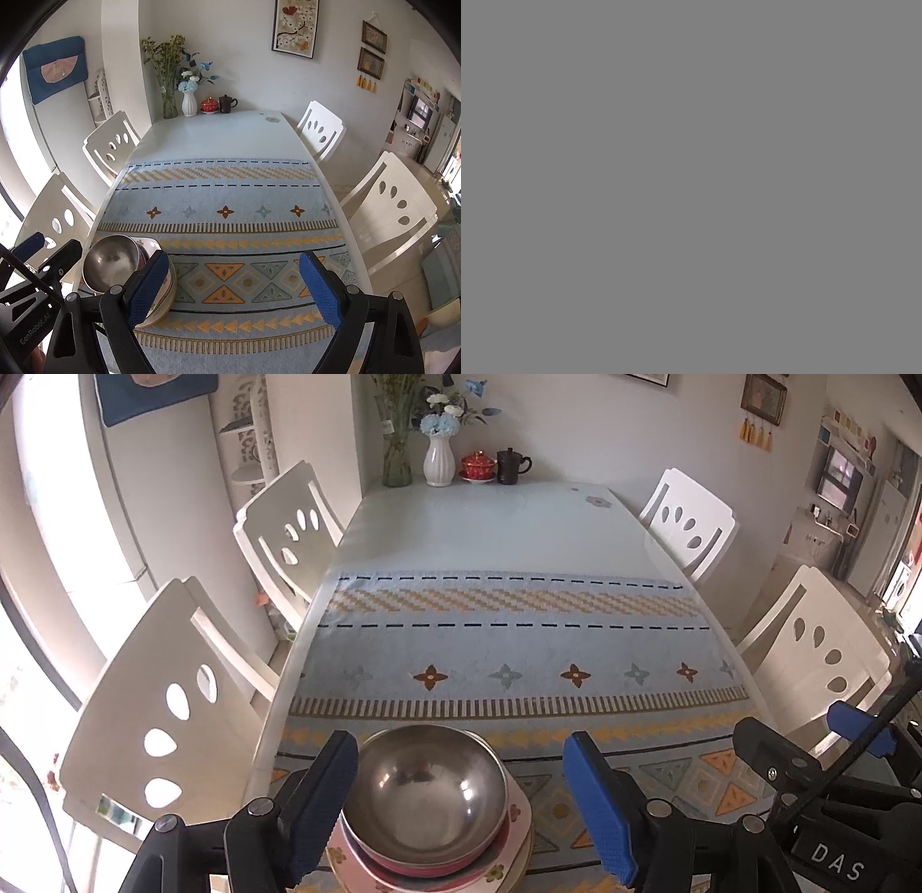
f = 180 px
how much further is the patterned cloth @ 224,213 than the steel bowl @ 112,265 from the cam
Tell me briefly.
Around 8.4 inches deeper.
How far away from the viewer does the surface at 199,245 sit? Tell me briefly.
Somewhere near 15.9 inches.
How far back from the lens is the surface at 187,240? Answer in a sentence.
I'd estimate 16.2 inches.
How far from the camera would you say the surface at 268,275 is? Answer in a sentence.
The depth is 14.1 inches.
how far the patterned cloth @ 224,213 from the steel bowl @ 112,265
Tell me briefly.
approx 12.0 inches
How much extra distance from the camera does the surface at 283,151 have compared with the surface at 311,268? Tell me briefly.
Approximately 23.5 inches.
Okay, the surface at 161,70 versus the surface at 187,332: which one's closer to the camera? Tell me briefly.
Looks like the surface at 187,332.
Give me the direct distance from the surface at 161,70 to the surface at 268,275. Tell me briefly.
Straight line: 42.3 inches.
